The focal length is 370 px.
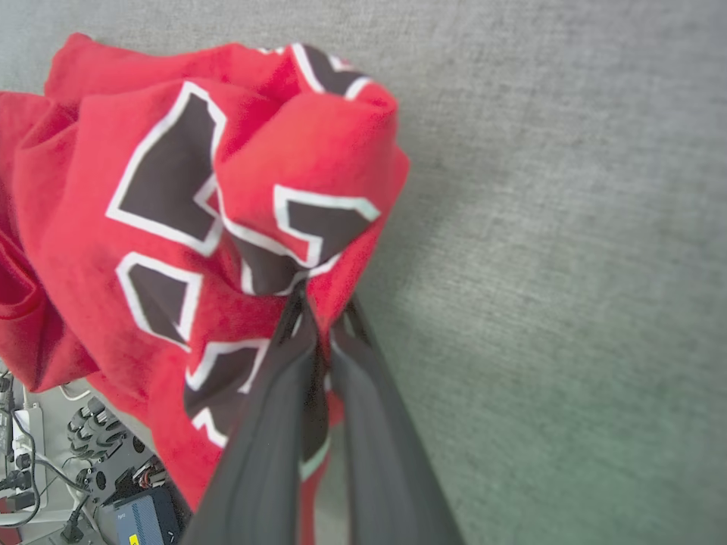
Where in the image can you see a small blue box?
(143,521)

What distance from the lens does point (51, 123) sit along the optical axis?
128mm

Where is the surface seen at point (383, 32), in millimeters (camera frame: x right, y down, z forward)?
(6, -73, 111)

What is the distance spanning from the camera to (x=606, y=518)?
92mm

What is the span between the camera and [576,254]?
92 mm

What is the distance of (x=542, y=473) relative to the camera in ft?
0.319

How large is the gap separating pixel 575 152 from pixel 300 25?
0.318 feet

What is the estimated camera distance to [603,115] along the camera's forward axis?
8.9cm

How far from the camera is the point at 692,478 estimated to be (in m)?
0.085

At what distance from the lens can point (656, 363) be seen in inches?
3.40

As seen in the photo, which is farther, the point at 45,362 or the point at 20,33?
the point at 20,33

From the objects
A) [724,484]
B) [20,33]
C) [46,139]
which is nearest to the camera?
[724,484]

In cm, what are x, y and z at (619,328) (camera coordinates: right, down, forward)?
(5.8, 1.3, 8.9)

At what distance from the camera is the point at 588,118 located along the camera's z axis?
0.296ft

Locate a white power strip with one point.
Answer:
(22, 446)

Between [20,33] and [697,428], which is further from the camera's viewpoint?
[20,33]

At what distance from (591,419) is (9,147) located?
0.722ft

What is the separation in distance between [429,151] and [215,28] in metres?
0.107

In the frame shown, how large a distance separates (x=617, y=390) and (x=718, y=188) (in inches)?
1.88
